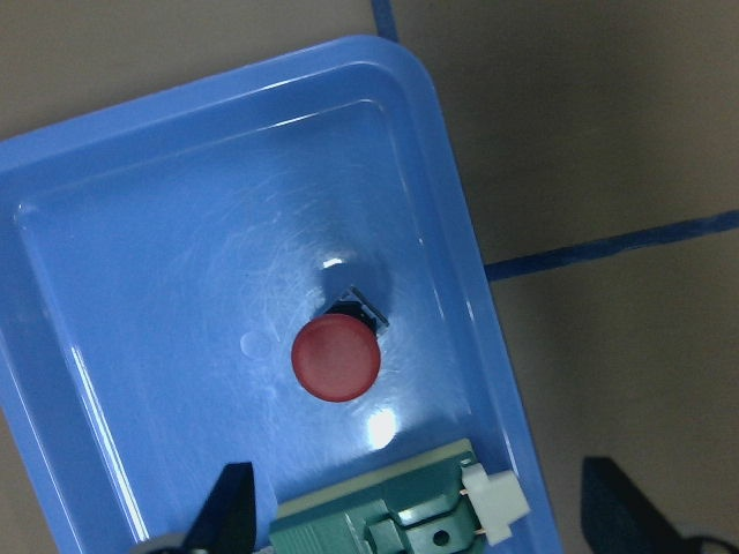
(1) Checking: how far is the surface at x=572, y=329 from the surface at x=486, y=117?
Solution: roughly 129 millimetres
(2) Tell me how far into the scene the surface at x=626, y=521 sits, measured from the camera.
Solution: 110 millimetres from the camera.
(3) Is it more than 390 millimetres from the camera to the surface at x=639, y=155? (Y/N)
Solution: N
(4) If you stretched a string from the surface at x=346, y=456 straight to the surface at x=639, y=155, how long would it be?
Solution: Around 232 millimetres.
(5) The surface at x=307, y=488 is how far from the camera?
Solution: Approximately 309 millimetres.
